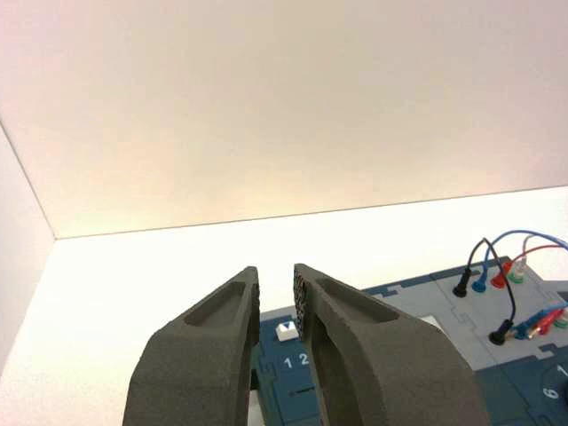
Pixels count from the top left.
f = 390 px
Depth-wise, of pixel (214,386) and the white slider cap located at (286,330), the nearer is pixel (214,386).
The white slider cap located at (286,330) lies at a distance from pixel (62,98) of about 36.5 centimetres.
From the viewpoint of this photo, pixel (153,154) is 48.9 centimetres away.
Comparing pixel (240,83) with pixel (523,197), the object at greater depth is pixel (523,197).
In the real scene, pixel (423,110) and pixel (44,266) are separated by 55.9 centimetres, point to point.
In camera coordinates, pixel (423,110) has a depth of 51.8 centimetres.
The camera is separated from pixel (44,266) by 51.2 centimetres.
